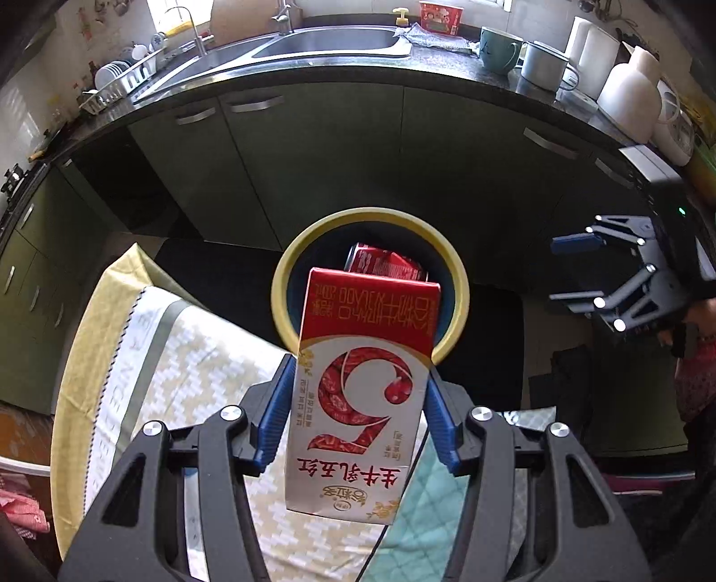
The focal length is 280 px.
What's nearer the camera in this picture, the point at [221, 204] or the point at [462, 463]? point at [462, 463]
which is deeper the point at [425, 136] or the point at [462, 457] point at [425, 136]
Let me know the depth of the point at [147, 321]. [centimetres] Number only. 25.1
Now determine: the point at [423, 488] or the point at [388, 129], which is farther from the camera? point at [388, 129]
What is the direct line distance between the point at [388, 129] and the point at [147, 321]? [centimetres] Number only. 52.3
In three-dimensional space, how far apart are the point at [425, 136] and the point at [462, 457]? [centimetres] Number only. 55.5
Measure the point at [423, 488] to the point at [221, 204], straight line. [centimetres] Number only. 94.7
